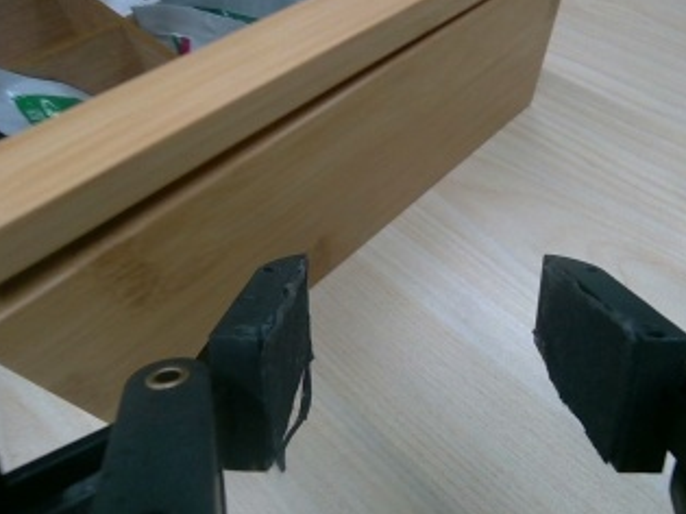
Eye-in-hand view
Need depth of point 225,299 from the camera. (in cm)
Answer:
about 15.1 cm
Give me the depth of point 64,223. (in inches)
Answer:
about 3.9 in
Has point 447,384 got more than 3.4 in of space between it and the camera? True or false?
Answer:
true
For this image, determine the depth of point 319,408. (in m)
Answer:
about 0.159 m
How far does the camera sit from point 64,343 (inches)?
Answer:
about 4.6 in
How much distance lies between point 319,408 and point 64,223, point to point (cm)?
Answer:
about 9.6 cm
